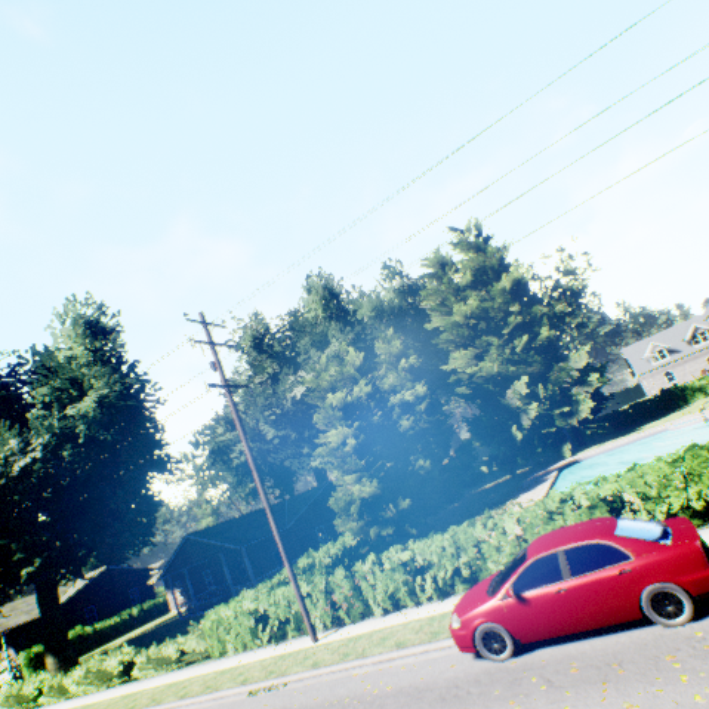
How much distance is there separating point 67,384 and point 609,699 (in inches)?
1218

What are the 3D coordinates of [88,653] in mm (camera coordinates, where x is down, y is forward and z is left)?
(25961, 38670, 23041)

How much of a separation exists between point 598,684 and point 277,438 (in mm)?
43529

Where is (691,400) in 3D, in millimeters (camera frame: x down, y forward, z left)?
(4598, 45760, -32163)

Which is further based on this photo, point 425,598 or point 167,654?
point 167,654

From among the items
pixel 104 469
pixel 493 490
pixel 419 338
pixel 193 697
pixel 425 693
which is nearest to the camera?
pixel 425 693

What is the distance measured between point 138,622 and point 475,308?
44.7 meters

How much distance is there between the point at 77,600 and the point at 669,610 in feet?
172

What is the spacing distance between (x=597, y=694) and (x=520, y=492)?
1026 inches

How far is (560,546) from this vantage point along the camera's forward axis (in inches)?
336

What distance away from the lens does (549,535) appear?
9.32 meters

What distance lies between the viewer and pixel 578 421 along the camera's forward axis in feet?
139

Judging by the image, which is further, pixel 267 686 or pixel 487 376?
pixel 487 376

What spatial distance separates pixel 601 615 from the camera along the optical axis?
7.91 meters

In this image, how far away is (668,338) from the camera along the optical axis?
6674cm

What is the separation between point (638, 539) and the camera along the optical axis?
7.97 m

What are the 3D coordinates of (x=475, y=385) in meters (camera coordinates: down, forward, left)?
(3.22, 45.99, -11.71)

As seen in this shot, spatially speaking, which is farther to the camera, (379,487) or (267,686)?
(379,487)

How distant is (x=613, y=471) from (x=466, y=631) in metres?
33.0

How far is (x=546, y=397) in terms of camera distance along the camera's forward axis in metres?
42.9

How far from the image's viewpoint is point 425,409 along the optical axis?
41036mm

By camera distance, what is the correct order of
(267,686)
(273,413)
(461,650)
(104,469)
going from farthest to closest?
(273,413), (104,469), (267,686), (461,650)

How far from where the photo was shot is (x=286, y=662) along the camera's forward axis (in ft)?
43.8
